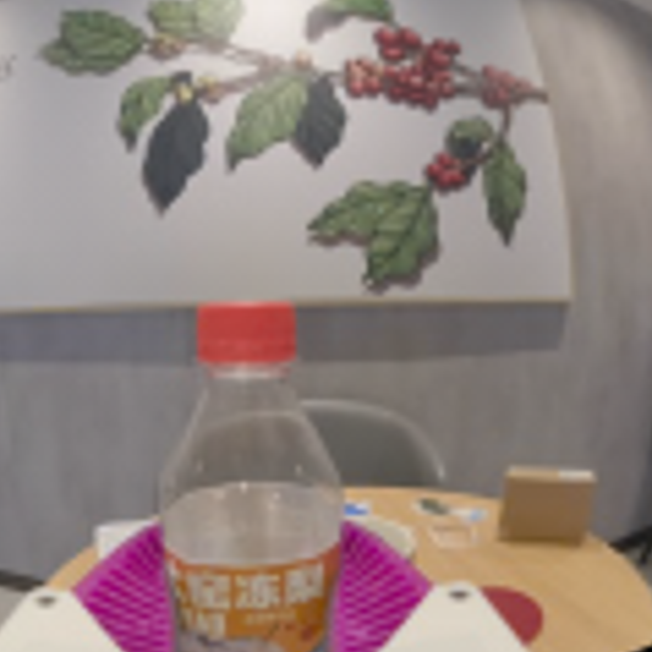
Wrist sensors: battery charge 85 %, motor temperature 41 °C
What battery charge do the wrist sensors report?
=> The reported battery charge is 85 %.
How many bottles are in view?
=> One bottle
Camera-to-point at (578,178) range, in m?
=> 1.49
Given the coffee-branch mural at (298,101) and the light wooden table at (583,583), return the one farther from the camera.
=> coffee-branch mural
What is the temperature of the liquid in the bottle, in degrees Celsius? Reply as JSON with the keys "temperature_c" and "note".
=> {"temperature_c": null, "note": "The temperature can't be told from a photo."}
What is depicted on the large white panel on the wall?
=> Leafy branches with red berries
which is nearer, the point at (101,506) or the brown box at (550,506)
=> brown box at (550,506)
